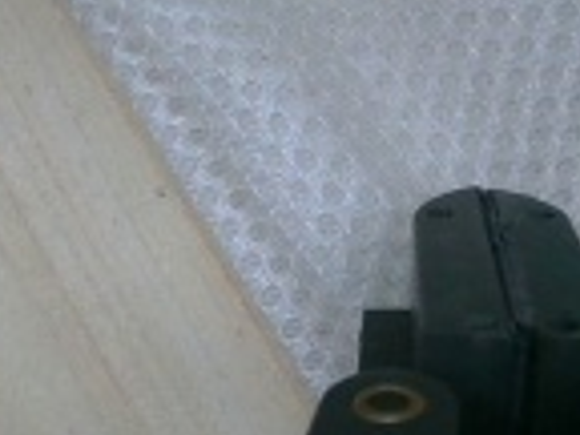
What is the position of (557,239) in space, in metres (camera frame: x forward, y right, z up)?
(0.083, 0.026, -0.002)

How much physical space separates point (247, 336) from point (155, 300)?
1.3 centimetres

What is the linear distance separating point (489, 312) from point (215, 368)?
0.054 meters

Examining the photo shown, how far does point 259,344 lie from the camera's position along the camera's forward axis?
0.116 meters

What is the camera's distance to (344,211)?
103mm

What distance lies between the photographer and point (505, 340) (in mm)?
68

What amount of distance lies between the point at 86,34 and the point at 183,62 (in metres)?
0.023

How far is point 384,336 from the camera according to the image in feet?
0.263

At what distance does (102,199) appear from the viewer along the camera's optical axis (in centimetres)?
12.2

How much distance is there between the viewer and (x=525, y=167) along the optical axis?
0.336ft

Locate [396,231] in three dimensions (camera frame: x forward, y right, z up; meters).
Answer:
(0.102, 0.013, -0.002)

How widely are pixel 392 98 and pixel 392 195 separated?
12 millimetres

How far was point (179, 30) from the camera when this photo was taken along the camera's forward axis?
109mm

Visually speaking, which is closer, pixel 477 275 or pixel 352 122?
pixel 477 275

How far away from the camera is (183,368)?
118 millimetres

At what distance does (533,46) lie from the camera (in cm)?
10.4

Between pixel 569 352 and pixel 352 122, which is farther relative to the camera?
pixel 352 122

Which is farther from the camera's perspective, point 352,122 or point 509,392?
point 352,122

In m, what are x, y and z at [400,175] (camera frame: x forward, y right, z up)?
(0.103, 0.013, 0.005)

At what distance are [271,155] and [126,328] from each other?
3.2 centimetres
